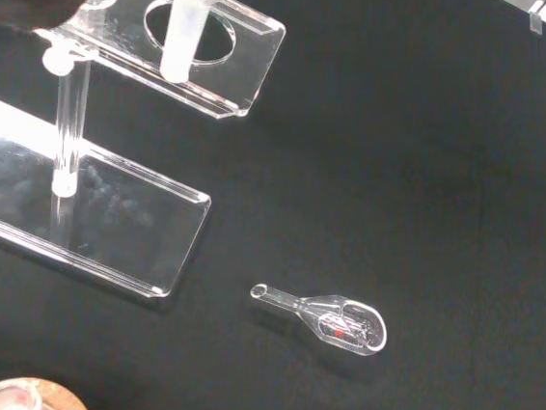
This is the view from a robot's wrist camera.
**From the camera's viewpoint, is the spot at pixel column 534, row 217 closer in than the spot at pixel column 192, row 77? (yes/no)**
No

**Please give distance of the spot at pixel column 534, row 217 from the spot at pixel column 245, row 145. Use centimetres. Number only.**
30.5

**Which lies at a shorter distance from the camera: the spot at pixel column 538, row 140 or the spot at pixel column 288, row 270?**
spot at pixel column 288, row 270

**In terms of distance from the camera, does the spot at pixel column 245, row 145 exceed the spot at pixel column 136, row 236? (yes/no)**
Yes

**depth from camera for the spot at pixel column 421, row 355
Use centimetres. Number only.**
46.0

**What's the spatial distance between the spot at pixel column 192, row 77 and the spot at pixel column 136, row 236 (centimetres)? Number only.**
18.2

